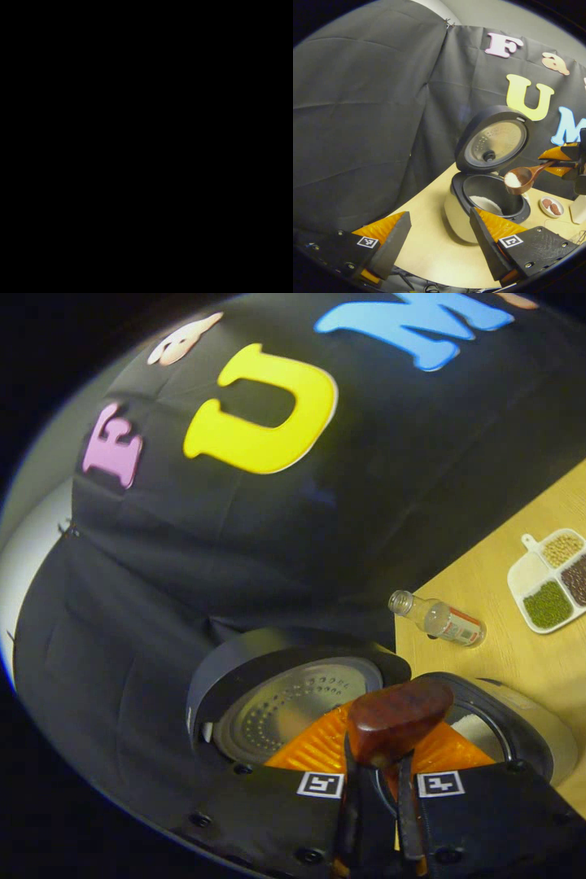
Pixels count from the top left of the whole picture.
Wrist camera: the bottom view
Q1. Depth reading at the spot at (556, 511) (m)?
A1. 0.27 m.

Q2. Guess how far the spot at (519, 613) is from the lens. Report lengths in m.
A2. The depth is 0.30 m.

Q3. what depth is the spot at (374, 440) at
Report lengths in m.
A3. 0.41 m, roughly.

